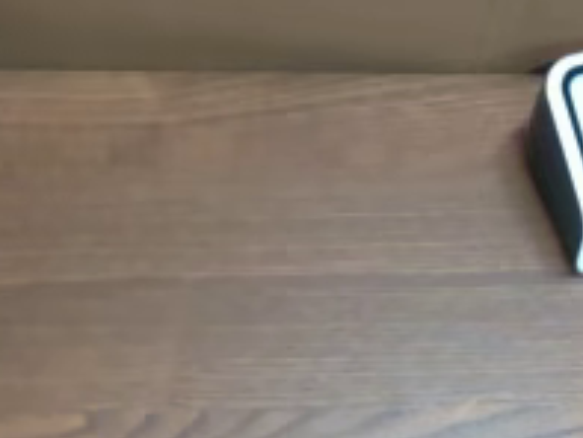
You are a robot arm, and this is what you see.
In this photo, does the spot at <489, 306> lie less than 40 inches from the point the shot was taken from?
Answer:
yes
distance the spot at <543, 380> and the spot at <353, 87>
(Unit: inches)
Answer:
approx. 9.9 inches
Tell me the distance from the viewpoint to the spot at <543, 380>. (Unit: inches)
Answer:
approx. 23.0 inches
